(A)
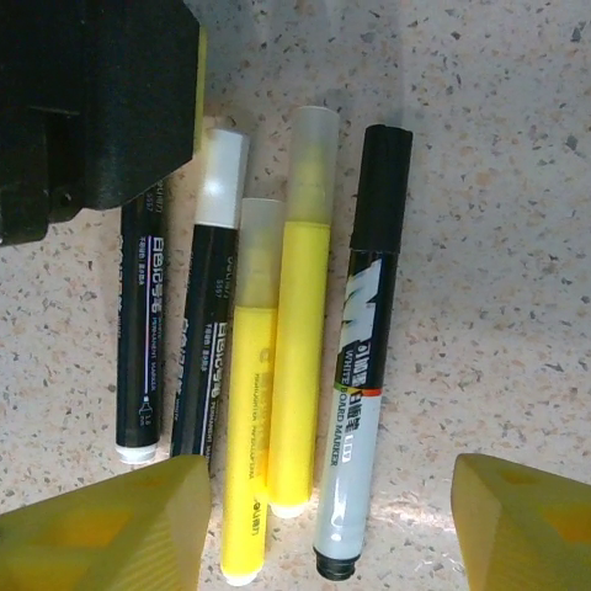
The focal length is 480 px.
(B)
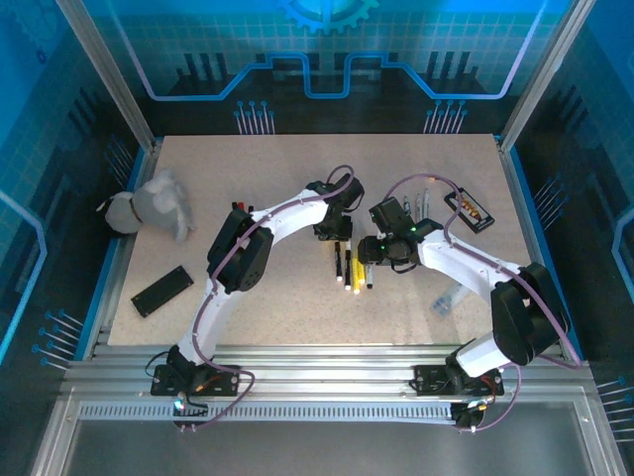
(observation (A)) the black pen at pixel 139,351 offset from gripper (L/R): 65 mm to the left
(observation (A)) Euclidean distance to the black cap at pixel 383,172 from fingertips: 91 mm
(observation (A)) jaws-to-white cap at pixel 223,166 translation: 34 mm to the left, then 42 mm up, then 90 mm forward
